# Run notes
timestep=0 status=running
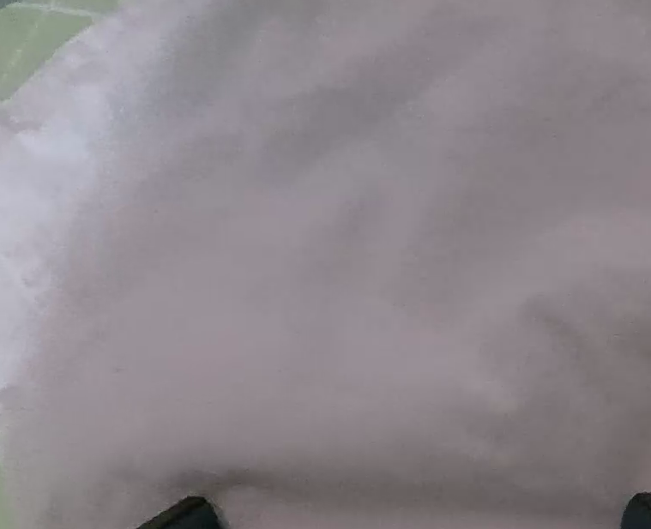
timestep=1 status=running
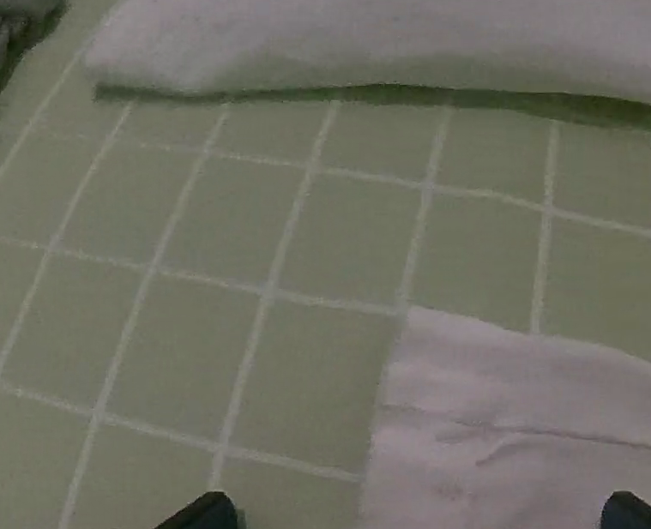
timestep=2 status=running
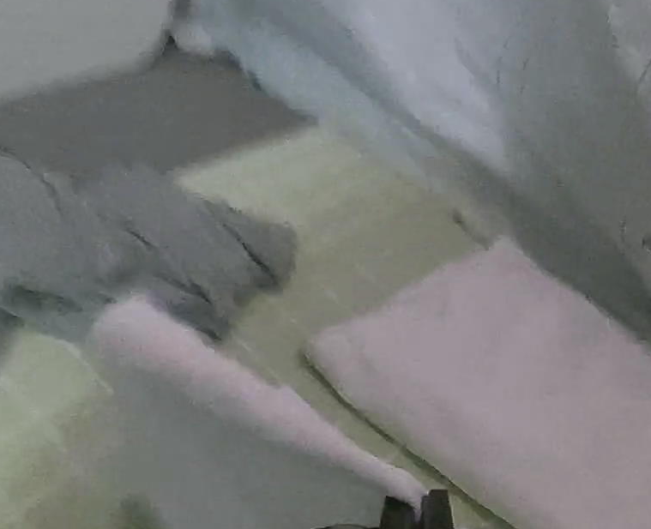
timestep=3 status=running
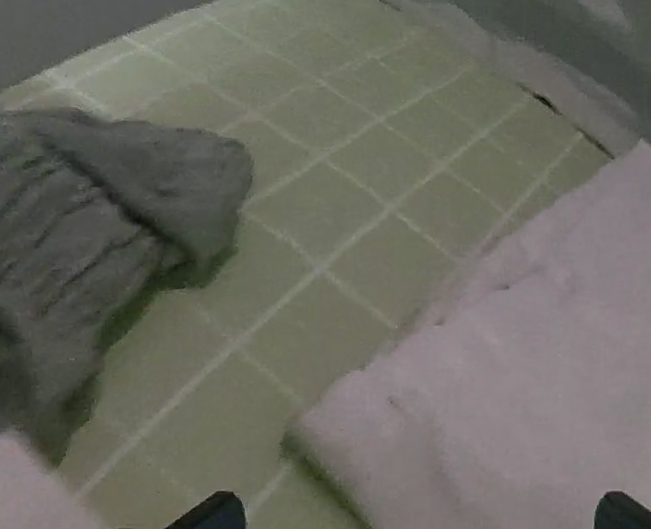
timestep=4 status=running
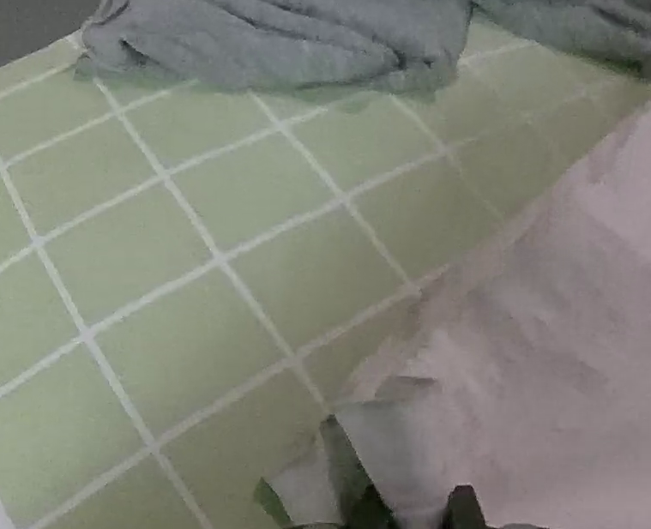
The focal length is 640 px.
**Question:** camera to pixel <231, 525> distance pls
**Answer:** About 17 cm

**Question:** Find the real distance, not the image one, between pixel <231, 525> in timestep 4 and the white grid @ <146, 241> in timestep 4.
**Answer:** About 10 cm

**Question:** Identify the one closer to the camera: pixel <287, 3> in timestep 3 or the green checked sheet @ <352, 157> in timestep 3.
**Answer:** The green checked sheet @ <352, 157> in timestep 3

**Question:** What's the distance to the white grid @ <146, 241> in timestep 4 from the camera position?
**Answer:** About 21 cm

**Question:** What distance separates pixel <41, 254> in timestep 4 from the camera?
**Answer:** About 20 cm

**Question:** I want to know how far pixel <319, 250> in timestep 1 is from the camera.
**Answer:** About 19 cm

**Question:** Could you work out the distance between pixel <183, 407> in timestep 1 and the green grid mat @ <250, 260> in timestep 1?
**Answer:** About 5 cm

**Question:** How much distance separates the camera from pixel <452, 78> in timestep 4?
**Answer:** About 27 cm

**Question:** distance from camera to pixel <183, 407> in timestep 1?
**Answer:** About 17 cm

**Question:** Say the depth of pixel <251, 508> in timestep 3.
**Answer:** About 18 cm

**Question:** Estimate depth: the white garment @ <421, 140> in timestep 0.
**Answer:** About 17 cm

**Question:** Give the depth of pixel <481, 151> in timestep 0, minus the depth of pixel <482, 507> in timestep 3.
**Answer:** -3 cm

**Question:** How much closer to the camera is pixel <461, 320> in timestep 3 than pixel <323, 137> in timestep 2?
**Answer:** 41 cm

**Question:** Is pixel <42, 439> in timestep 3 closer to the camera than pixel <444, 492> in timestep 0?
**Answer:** No

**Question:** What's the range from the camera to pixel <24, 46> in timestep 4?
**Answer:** About 24 cm

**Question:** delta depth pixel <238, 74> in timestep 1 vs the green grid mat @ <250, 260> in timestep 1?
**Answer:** About 4 cm

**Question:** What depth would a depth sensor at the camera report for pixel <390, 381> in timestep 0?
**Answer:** About 15 cm

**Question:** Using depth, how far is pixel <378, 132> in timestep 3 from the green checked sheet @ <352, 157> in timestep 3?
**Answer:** About 3 cm

